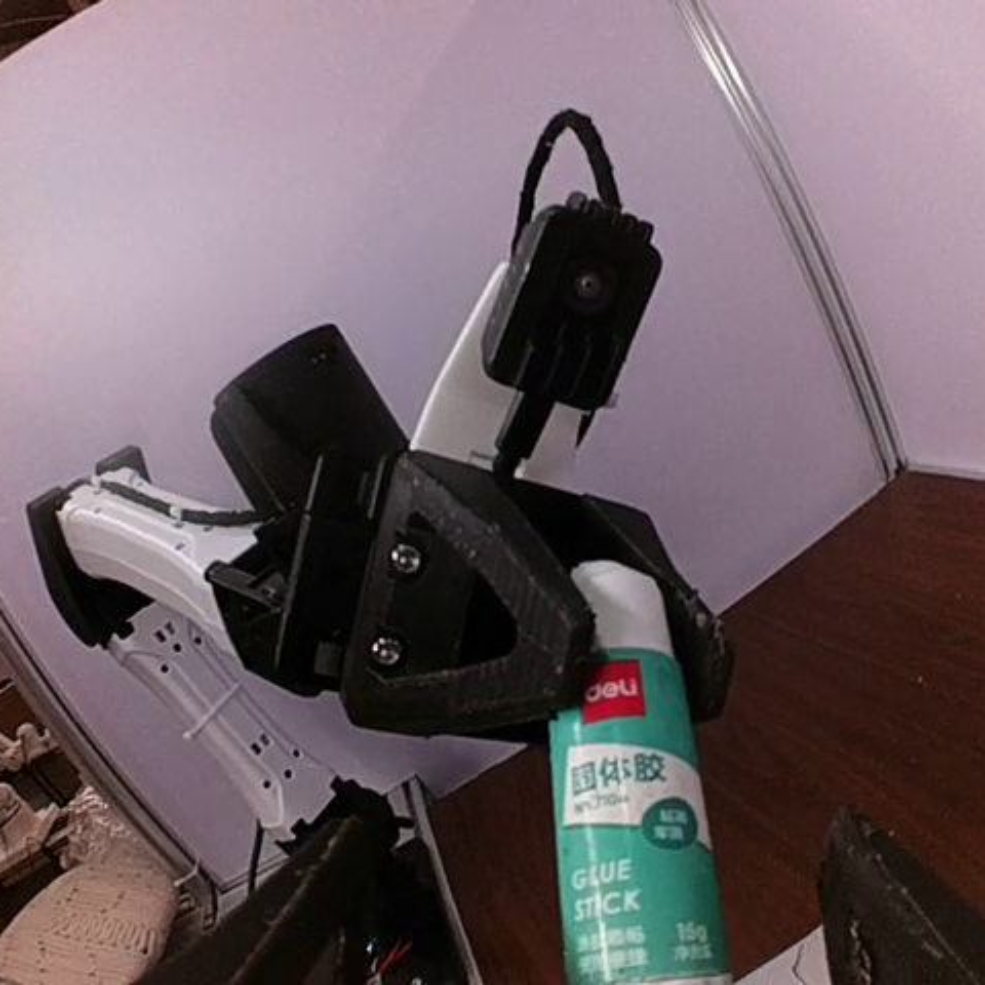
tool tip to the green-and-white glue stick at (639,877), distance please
1.2 cm
